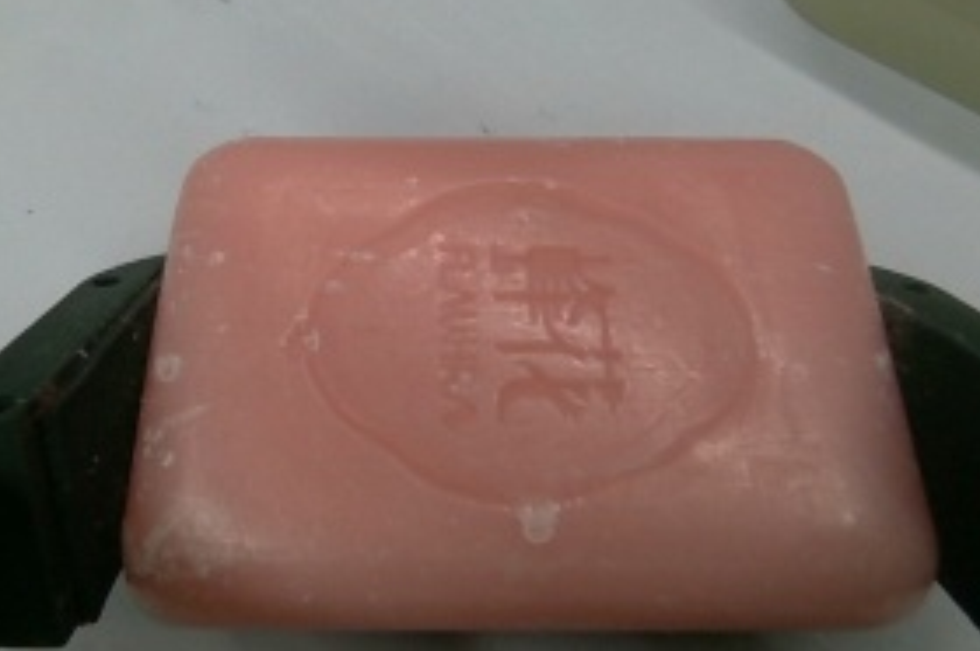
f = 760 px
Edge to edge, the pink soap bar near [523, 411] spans 4.8 cm.
